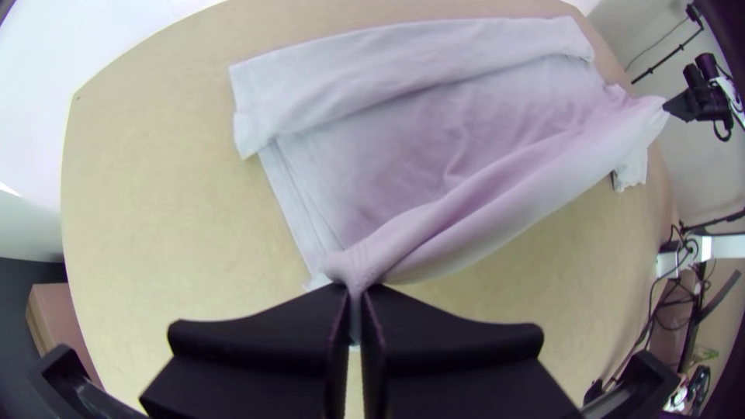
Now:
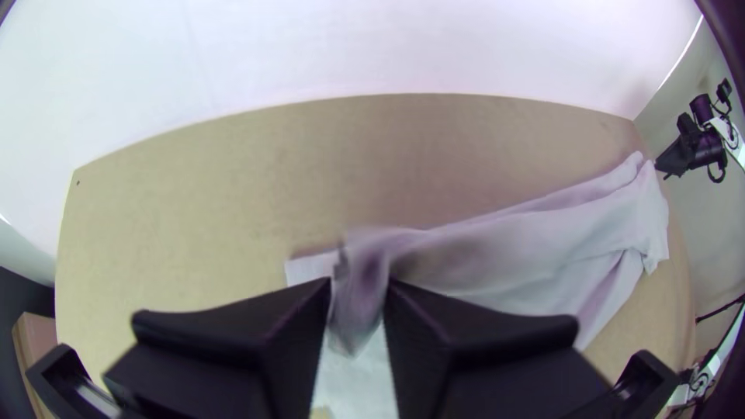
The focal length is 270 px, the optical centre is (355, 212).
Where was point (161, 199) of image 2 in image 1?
[147, 70]
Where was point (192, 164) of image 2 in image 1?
[169, 45]
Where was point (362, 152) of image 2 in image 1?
[284, 9]
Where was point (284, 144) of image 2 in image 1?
[231, 16]
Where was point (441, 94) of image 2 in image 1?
out of view
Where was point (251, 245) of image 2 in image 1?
[209, 70]
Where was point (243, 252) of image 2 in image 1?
[203, 75]
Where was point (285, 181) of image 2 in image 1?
[232, 33]
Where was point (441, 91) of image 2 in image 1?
out of view
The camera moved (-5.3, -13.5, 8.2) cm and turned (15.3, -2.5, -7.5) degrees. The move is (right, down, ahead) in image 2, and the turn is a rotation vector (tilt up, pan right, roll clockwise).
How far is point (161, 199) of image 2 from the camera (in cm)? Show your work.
Match in image 1: (147, 70)
Lens distortion: too large to triangulate
Depth ≈ 20.2 cm
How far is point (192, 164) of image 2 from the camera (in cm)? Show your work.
Match in image 1: (169, 45)
Lens distortion: too large to triangulate
Depth ≈ 22.0 cm
